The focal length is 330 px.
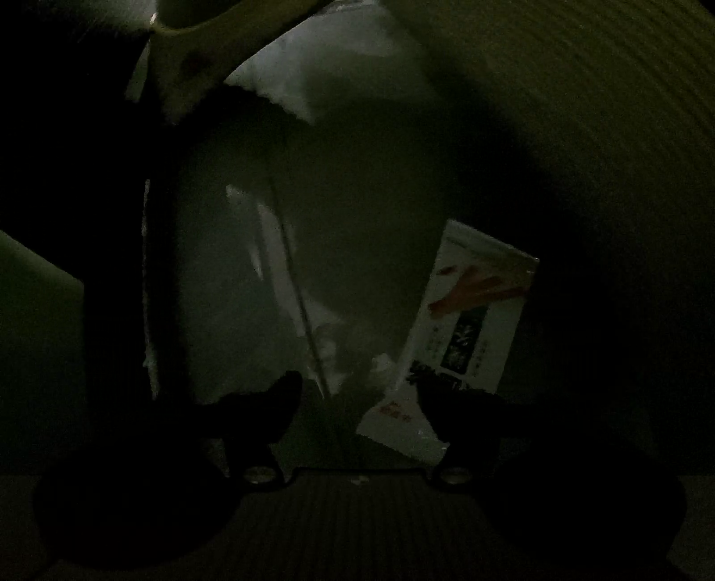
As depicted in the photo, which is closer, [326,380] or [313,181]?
[326,380]

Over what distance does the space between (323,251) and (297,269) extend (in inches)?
0.74

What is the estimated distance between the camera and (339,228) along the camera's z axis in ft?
0.66

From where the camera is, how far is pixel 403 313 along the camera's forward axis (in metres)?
0.18

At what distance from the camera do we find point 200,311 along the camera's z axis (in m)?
0.20

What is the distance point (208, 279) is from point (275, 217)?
6.2 cm

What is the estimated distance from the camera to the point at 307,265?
199 millimetres

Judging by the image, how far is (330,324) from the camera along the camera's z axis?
0.19m

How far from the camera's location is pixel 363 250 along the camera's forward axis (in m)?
0.20

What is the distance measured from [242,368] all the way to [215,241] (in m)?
0.09

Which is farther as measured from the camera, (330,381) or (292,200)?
(292,200)

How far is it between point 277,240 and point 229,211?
0.05 metres

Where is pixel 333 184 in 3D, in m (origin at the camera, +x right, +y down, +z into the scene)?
(-0.017, -0.075, 0.209)

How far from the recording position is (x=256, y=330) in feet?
0.64

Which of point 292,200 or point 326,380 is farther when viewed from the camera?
point 292,200

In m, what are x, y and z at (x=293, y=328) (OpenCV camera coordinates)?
(-0.039, 0.017, 0.193)

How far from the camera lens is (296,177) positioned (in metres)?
0.21

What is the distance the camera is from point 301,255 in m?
0.20

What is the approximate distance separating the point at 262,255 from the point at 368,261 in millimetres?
69

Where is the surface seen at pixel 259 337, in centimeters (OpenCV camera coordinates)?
(-6.1, 2.3, 19.5)
